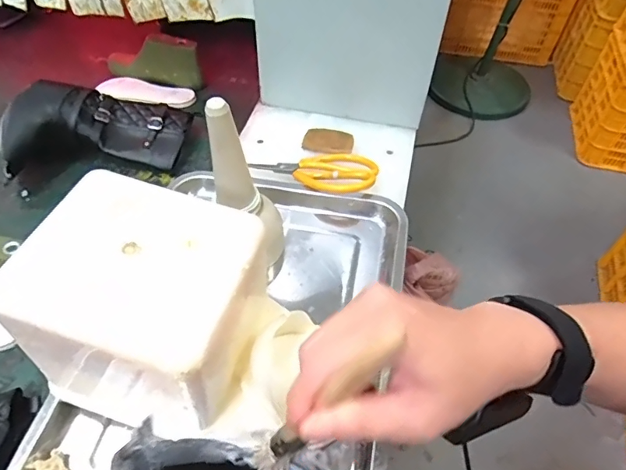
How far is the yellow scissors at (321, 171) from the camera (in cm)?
59.1
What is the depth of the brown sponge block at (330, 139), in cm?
64.6
